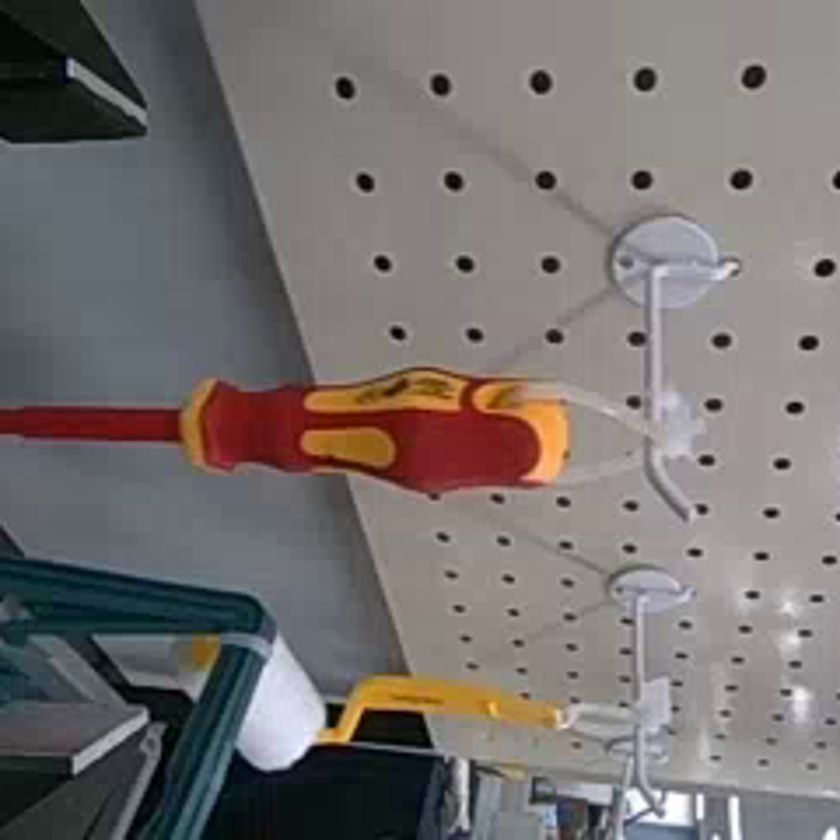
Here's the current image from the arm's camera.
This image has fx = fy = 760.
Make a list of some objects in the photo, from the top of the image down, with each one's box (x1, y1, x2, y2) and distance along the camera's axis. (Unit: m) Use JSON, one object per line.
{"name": "white metal hook", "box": [609, 217, 742, 522], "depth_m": 0.240}
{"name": "white metal hook", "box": [609, 567, 696, 836], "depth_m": 0.357}
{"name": "yellow paint roller", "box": [175, 637, 634, 766], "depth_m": 0.324}

